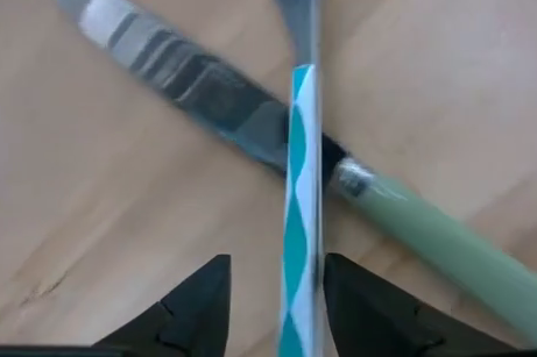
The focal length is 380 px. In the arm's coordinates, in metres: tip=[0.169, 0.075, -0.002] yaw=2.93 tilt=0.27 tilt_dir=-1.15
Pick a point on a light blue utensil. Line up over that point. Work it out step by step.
Light blue utensil: at (298, 227)
Going straight down, the gripper lands at: (283, 272)
Offset right in the picture ≈ 0.004 m
Offset up in the picture ≈ 0.014 m
Picture right, in the arm's axes = (cos(yaw), sin(yaw)) = (cos(2.93), sin(2.93)) = (-0.978, 0.210)
Picture up, in the arm's axes = (-sin(yaw), cos(yaw)) = (-0.210, -0.978)
Move = offset right × picture right + offset up × picture up = 0.004 × (-0.978, 0.210) + 0.014 × (-0.210, -0.978) = (-0.007, -0.013) m
New position = tip + move = (0.169, 0.075) + (-0.007, -0.013) = (0.162, 0.062) m
Distance to move = √((-0.007)² + (-0.013)²) = 0.015 m
Lined up already (within 0.02 m)? 0.015 < 0.02, so yes
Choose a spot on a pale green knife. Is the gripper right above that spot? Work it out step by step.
Pale green knife: at (418, 227)
Going straight down, the gripper lands at: (283, 272)
Offset right in the picture ≈ 0.039 m
Offset up in the picture ≈ 0.013 m
Picture right, in the arm's axes = (cos(yaw), sin(yaw)) = (cos(2.93), sin(2.93)) = (-0.978, 0.210)
Picture up, in the arm's axes = (-sin(yaw), cos(yaw)) = (-0.210, -0.978)
Move = offset right × picture right + offset up × picture up = 0.039 × (-0.978, 0.210) + 0.013 × (-0.210, -0.978) = (-0.041, -0.005) m
New position = tip + move = (0.169, 0.075) + (-0.041, -0.005) = (0.128, 0.070) m
Distance to move = √((-0.041)² + (-0.005)²) = 0.041 m
Lined up (within 0.02 m)? 0.041 ≥ 0.02, so no
